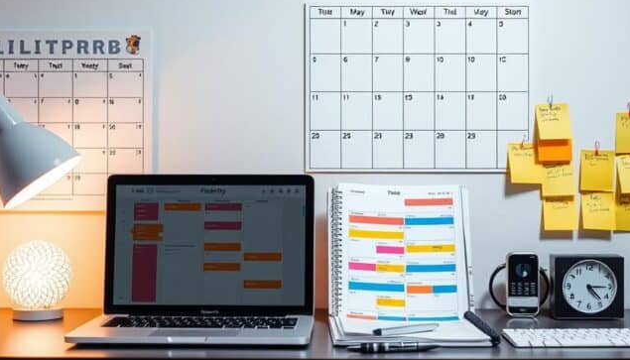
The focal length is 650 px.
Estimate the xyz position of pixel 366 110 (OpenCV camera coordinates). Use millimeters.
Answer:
(125, -166, 1569)

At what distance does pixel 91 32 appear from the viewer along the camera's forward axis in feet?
5.19

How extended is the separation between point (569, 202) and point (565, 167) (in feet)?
0.28

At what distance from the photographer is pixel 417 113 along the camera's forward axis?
1.57 metres

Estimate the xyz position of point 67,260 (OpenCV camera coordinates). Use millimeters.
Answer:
(-562, 184, 1491)

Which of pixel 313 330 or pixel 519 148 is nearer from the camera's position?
pixel 313 330

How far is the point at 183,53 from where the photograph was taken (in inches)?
62.7

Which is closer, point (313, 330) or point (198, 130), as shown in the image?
point (313, 330)

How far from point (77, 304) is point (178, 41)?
0.68 meters

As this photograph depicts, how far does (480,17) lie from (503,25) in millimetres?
58

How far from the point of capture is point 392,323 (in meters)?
1.33

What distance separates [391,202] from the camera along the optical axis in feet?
4.78

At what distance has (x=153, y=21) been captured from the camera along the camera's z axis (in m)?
1.60

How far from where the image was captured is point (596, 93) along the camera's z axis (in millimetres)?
1557

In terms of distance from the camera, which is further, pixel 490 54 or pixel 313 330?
pixel 490 54

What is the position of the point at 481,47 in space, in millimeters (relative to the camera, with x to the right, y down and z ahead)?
(399, -317, 1561)

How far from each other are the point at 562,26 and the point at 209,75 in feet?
2.81

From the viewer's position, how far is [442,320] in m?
1.36

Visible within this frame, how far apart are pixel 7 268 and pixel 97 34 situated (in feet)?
1.91

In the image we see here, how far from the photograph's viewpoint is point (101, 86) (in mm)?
1584

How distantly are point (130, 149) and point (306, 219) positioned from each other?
485mm
